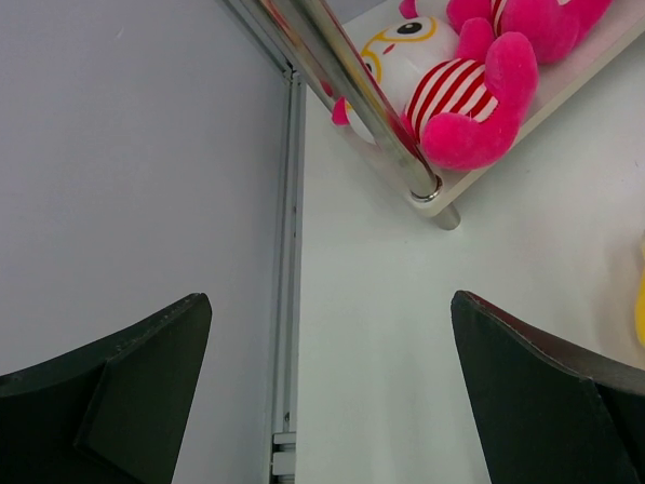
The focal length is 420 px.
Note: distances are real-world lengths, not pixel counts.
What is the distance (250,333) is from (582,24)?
0.453 m

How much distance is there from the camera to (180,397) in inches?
4.78

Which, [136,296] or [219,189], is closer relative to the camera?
[136,296]

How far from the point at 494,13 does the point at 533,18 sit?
0.124 feet

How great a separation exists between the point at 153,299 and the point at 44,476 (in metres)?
0.372

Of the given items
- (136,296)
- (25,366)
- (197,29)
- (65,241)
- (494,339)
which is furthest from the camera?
(197,29)

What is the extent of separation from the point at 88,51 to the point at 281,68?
0.394 m

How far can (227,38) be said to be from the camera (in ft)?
2.168

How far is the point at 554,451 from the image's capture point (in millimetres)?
79

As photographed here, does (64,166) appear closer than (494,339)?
No

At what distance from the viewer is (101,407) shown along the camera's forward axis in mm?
81

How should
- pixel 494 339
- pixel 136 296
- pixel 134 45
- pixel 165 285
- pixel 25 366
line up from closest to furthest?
pixel 494 339 < pixel 25 366 < pixel 136 296 < pixel 165 285 < pixel 134 45

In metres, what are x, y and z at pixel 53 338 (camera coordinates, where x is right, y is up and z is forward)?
(-0.210, -0.076, 0.327)

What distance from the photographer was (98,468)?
8.0cm

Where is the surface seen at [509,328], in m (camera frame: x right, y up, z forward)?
(0.046, -0.021, 0.103)

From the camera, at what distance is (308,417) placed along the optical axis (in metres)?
0.420

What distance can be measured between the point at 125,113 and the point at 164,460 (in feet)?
1.413

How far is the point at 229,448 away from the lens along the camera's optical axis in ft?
1.445

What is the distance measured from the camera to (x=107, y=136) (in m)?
0.428

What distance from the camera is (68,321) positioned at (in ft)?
1.119

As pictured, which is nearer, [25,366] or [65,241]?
[25,366]

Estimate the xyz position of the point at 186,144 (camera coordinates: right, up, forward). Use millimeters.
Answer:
(-167, 120, 521)

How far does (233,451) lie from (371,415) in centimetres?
16.3
